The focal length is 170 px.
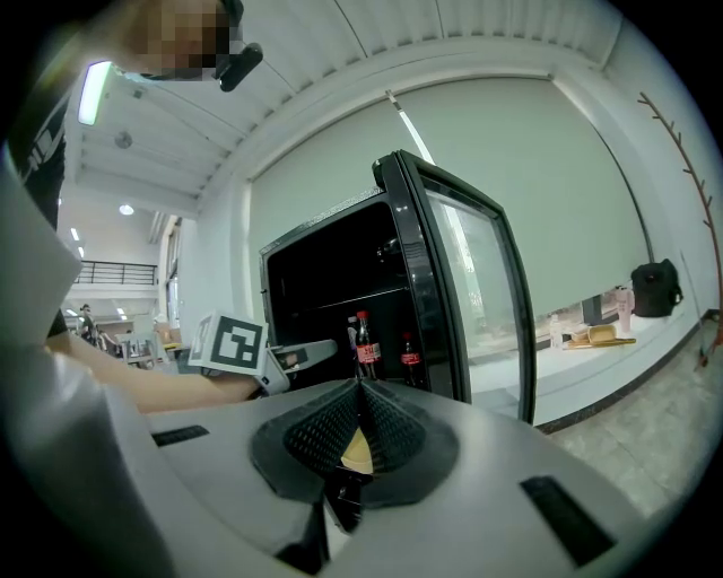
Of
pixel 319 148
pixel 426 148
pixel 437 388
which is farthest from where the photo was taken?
pixel 319 148

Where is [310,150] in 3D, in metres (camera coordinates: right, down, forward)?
(-0.474, -1.327, 1.303)

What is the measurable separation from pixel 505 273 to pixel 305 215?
1344 millimetres

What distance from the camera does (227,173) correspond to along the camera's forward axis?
1.520 meters

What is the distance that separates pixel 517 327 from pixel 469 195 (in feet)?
1.123

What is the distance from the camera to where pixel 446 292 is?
6.63 inches

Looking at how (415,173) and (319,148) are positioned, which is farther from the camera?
(319,148)

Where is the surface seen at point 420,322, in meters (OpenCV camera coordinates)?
(0.069, 0.036, 0.188)

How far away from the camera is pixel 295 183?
4.391ft

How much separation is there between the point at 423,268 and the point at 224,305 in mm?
1826

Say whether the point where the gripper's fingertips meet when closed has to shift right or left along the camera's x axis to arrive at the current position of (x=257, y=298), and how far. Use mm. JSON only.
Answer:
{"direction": "left", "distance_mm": 961}

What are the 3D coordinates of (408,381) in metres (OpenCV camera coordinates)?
(0.142, 0.267, 0.462)

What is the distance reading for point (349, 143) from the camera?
1144 mm

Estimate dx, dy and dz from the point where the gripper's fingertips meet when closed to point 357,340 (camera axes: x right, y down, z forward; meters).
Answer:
(0.000, 0.070, 0.311)

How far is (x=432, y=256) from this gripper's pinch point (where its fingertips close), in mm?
142

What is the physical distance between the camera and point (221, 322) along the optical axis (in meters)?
0.151

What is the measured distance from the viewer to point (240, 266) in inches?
56.41

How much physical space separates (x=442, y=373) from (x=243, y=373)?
0.215 m

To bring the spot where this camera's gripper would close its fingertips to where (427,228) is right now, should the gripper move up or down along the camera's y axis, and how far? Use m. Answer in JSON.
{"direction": "up", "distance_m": 0.123}

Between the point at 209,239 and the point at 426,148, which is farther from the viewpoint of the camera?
the point at 209,239

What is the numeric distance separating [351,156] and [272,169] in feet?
3.238

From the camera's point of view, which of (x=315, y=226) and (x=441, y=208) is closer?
(x=441, y=208)

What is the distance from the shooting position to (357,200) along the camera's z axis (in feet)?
0.915

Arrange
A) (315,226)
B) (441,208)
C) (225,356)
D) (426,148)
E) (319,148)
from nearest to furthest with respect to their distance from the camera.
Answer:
(225,356), (441,208), (315,226), (426,148), (319,148)

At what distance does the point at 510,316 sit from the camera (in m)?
0.335

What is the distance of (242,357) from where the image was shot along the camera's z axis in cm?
15.5
